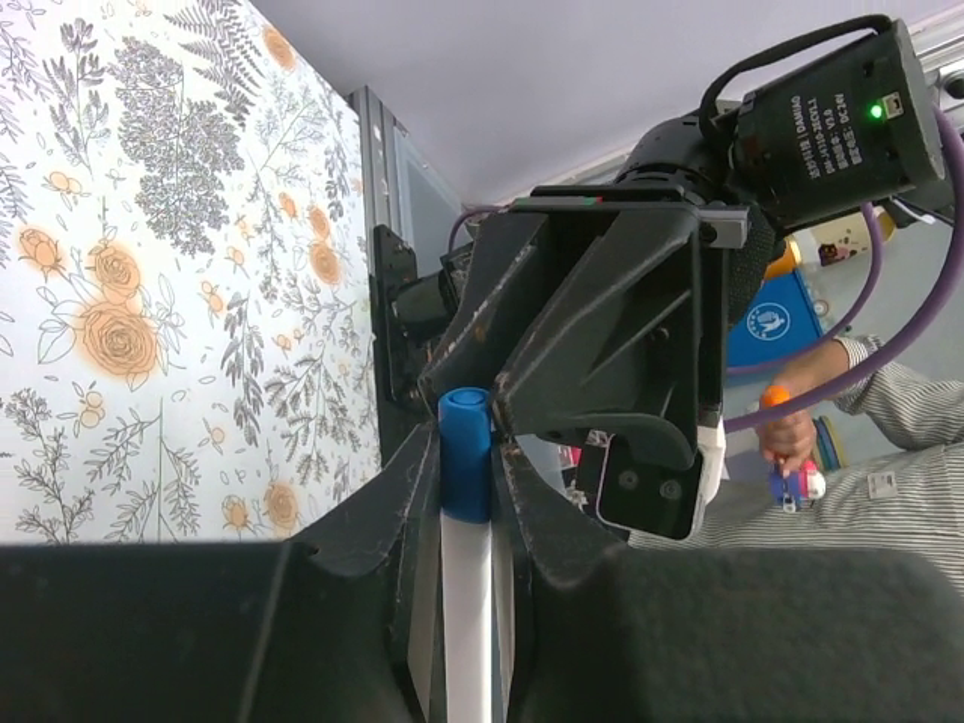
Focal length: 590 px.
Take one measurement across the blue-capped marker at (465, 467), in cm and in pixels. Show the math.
True size ≈ 3.3 cm
Edges: (463, 387), (468, 521)
Size in pixels = √((468 - 463)² + (521 - 387)²) = 134 px
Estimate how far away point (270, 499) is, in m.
0.377
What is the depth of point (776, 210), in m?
0.220
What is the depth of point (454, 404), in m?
0.130
